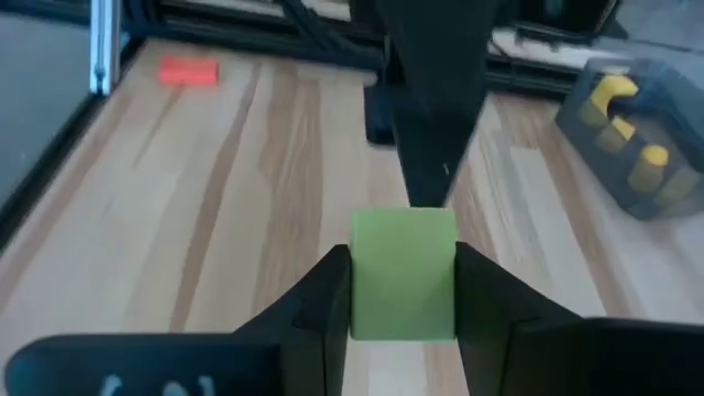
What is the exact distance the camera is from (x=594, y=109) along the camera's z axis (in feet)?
1.41

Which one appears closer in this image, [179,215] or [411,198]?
[411,198]

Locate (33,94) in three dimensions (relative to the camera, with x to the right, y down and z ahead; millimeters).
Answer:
(-325, -108, 357)

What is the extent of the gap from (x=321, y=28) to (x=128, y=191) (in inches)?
11.37

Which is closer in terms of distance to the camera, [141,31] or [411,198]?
[411,198]

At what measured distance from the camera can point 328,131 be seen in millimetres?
399

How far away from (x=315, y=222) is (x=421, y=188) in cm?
19.6

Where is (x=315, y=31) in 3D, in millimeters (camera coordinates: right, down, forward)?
(-50, -208, 438)

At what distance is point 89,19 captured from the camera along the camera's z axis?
0.42 m

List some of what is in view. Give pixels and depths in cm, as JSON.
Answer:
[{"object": "light green block", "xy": [403, 273], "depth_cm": 9.6}]

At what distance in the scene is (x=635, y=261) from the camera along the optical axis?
36.5 centimetres

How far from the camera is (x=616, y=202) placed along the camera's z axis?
0.41 m

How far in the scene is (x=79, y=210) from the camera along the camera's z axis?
11.49 inches

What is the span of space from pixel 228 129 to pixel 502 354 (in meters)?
0.36

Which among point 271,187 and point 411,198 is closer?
point 411,198

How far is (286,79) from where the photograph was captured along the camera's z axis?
44.1cm

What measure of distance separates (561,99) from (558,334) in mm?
561

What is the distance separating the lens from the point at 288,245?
0.31 m
